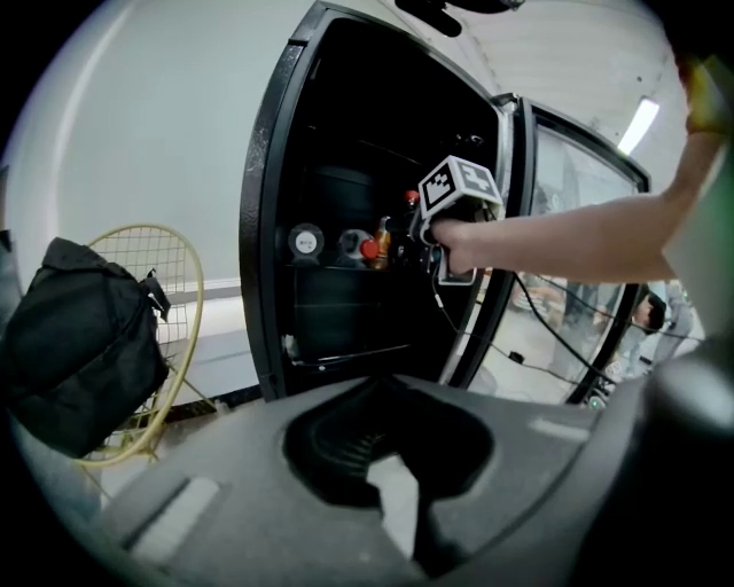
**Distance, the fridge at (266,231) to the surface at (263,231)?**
approximately 0.3cm

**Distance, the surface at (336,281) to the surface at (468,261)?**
approximately 34.9cm

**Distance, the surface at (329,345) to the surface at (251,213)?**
approximately 49.5cm

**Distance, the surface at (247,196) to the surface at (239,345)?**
approximately 61.7cm

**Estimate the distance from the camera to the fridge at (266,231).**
approximately 13.5cm

